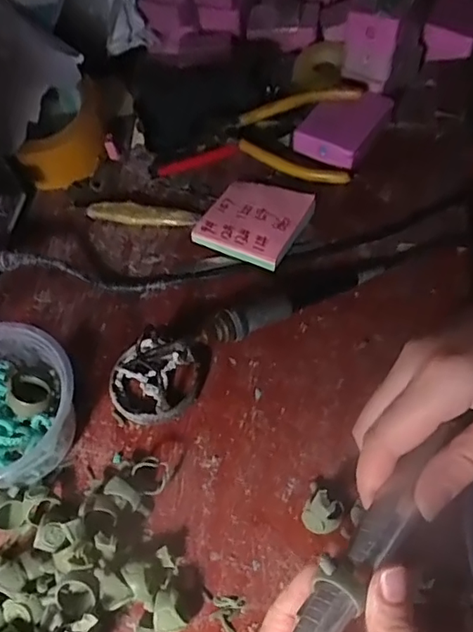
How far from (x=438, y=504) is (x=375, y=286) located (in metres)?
0.225

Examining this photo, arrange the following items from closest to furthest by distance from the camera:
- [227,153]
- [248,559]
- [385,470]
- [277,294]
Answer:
[385,470] → [248,559] → [277,294] → [227,153]

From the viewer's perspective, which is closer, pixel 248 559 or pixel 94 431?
pixel 248 559

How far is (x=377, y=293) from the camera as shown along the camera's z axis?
16.61 inches

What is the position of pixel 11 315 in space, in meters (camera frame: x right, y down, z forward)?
(-0.186, 0.002, 0.448)

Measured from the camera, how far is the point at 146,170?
527 mm

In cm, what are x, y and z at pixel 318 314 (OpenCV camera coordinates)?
(6.1, 0.2, 41.6)

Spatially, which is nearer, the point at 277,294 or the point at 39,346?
the point at 39,346

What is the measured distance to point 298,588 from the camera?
0.223 meters

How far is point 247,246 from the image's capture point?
448 millimetres

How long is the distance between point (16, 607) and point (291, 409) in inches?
8.57

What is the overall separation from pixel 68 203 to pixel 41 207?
29 millimetres

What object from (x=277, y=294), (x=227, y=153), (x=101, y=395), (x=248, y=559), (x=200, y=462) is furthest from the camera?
(x=227, y=153)

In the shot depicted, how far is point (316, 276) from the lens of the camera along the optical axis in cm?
44.5

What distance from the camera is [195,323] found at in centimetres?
42.5

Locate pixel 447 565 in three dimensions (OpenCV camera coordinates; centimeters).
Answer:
(13.2, 15.4, 31.2)

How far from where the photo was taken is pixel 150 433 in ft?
1.218

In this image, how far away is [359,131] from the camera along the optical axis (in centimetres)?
54.6

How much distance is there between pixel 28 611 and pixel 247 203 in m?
0.352

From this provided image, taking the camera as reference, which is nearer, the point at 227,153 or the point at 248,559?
the point at 248,559

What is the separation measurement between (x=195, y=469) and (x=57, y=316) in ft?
0.583

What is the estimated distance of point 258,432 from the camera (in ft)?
1.197

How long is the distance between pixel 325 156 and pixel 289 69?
4.91 inches
